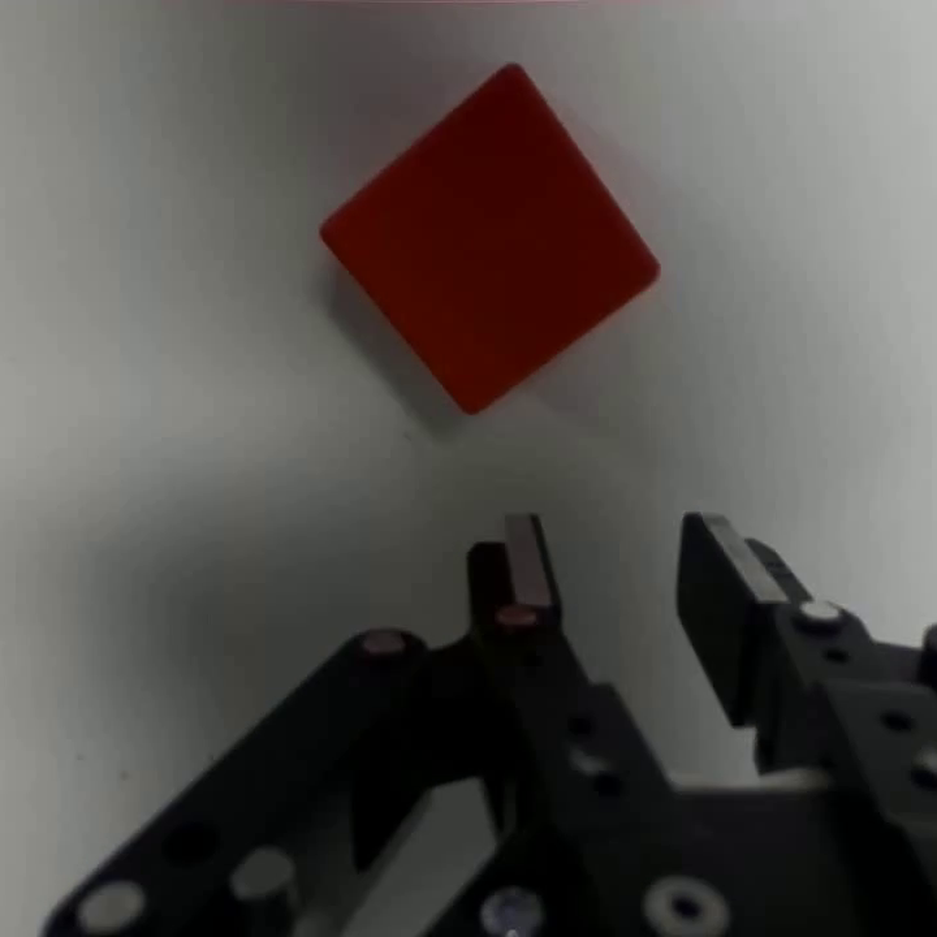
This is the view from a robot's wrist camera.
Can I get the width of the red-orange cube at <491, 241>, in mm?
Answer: About 50 mm
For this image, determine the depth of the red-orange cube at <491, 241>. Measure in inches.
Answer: About 6.9 in
